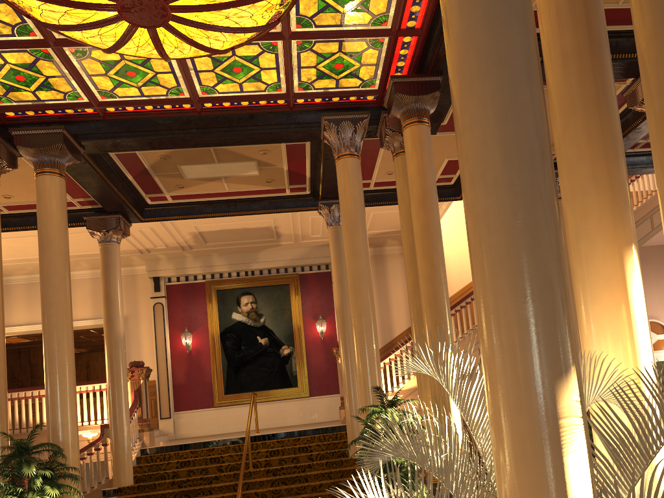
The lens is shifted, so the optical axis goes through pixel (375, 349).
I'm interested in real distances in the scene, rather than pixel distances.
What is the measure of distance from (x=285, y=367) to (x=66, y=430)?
851 cm

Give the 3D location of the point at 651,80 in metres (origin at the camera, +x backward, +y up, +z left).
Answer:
(-2.29, 1.09, -1.10)

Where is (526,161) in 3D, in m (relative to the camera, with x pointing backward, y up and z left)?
(-2.00, 0.67, -0.53)

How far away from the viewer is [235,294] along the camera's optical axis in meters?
15.5

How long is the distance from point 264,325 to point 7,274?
682 centimetres

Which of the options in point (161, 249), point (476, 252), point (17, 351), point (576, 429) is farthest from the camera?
point (17, 351)

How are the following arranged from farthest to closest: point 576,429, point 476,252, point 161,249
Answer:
point 161,249 > point 476,252 > point 576,429

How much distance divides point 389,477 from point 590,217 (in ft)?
5.65

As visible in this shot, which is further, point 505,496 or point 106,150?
point 106,150

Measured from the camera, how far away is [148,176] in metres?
9.66

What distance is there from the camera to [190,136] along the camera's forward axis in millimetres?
7868

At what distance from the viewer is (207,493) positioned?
9.84m

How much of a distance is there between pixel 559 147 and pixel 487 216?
138 centimetres

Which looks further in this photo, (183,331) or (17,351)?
(17,351)

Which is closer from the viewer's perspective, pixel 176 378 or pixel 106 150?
pixel 106 150

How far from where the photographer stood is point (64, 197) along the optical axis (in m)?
7.43

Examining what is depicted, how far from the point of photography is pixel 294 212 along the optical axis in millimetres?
12576

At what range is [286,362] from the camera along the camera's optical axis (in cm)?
1543

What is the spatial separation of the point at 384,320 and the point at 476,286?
14.0 m

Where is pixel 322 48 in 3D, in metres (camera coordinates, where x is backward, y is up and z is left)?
(-6.72, 3.58, 0.69)

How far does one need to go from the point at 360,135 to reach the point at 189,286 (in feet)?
29.6

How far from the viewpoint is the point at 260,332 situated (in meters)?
15.4

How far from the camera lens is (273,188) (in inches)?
423
